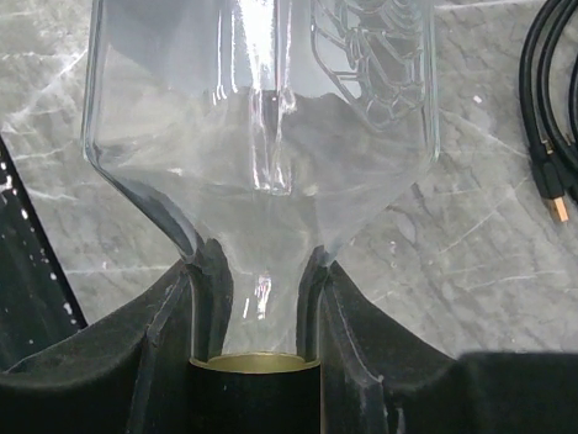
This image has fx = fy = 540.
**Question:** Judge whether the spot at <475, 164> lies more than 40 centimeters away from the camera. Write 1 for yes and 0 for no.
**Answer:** 0

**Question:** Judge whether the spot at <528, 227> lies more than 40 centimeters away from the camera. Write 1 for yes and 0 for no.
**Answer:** 0

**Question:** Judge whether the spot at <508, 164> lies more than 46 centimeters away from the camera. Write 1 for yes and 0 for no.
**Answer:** 0

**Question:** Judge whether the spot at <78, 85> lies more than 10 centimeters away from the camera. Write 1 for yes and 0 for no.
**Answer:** 1

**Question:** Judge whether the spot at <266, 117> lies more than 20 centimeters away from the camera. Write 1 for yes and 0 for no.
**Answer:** 0

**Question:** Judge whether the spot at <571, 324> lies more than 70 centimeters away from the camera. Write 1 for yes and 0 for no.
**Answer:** 0

